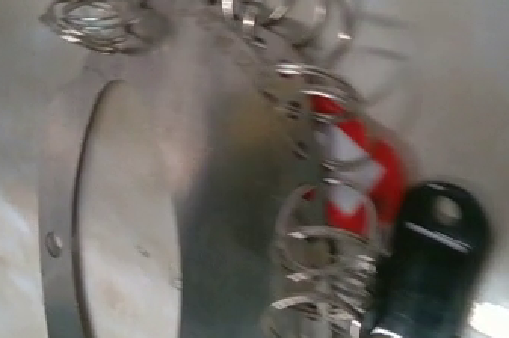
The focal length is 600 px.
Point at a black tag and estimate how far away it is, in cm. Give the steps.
Location: (429, 258)
Endpoints: (376, 268), (471, 301)
Size in the image = sqrt((471 - 376)^2 + (301 - 268)^2) = 101 px
Real size ≈ 2.1 cm
Distance from the camera = focal length * real size / size in the image = 600 * 2.1 / 101 = 12.5 cm
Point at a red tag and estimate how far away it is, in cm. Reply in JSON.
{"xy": [354, 153], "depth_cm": 13.5}
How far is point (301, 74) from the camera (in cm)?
14.2
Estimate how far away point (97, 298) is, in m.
0.202
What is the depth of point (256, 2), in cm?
14.7
